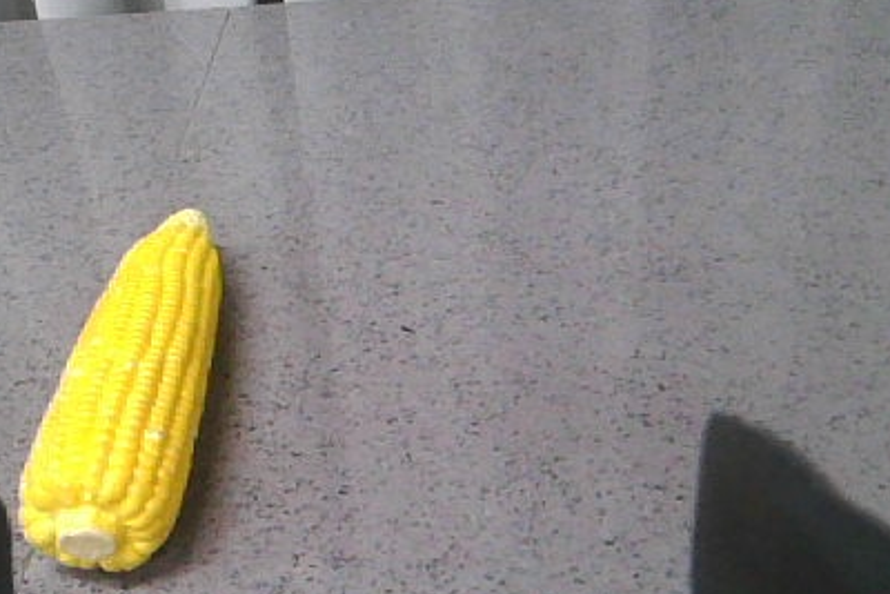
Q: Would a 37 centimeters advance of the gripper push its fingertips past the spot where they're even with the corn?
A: Yep
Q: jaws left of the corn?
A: Nope
